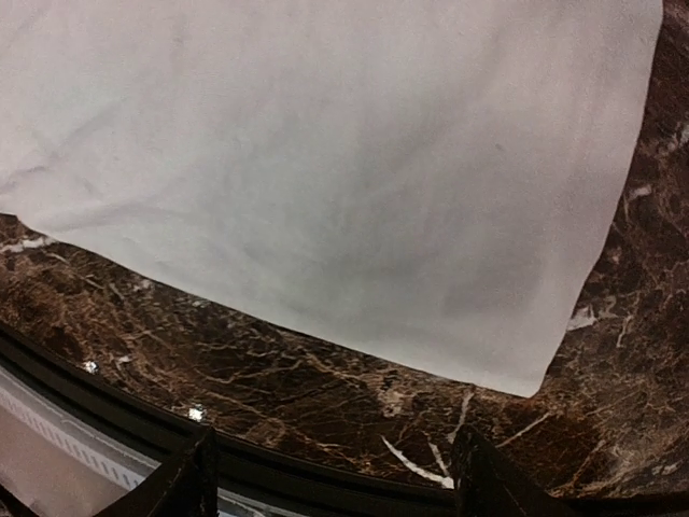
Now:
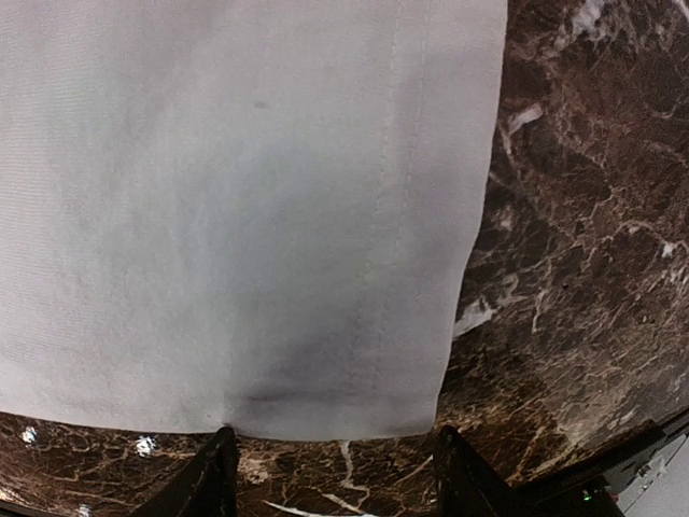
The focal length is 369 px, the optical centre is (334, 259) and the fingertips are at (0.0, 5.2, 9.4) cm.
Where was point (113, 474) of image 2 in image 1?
[270, 382]
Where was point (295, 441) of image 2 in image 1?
[437, 381]
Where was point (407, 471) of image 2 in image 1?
[498, 440]
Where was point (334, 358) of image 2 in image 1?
[489, 317]
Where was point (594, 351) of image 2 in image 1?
[657, 384]
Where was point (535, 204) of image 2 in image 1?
[636, 250]
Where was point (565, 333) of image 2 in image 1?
[639, 357]
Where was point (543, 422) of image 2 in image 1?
[605, 436]
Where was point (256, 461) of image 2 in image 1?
[399, 395]
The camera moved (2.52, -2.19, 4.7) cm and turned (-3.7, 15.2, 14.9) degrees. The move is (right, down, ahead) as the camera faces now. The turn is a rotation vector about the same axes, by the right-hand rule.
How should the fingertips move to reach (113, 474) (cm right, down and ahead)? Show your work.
In image 1: (270, 382)
Lens distortion: too large to triangulate
Depth ≈ 10.1 cm
Right of the camera ≈ -8.0 cm
Down from the camera ≈ 7.8 cm
From the fingertips = (right, down, depth) - fingertips = (-8.0, 7.8, 10.1) - (0.0, 5.2, 9.4) = (-8.0, 2.6, 0.7) cm
Would the fingertips close on that exact spot? no
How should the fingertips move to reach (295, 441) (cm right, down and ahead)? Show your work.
In image 1: (437, 381)
Lens distortion: noticeable, but triangulation still works here
Without the rotation = (437, 381) rotated by (3.7, -15.2, -14.9) degrees = (360, 334)
Parallax in y = 334 - 441 = -107 px
Pixels from centre = 334 - 259 = 75 px
Depth = (focal length * move down - pixels from centre * move ahead) / parallax = (369 * (-2.19) - 75 * 4.7) / (-107) = (-808.11 - 352.5) / (-107) = -1160.61 / (-107) = 10.8 cm
Right of the camera ≈ -1.3 cm
Down from the camera ≈ 5.8 cm
From the fingertips = (right, down, depth) - fingertips = (-1.3, 5.8, 10.8) - (0.0, 5.2, 9.4) = (-1.3, 0.6, 1.4) cm
Would the fingertips close on that exact spot? maybe
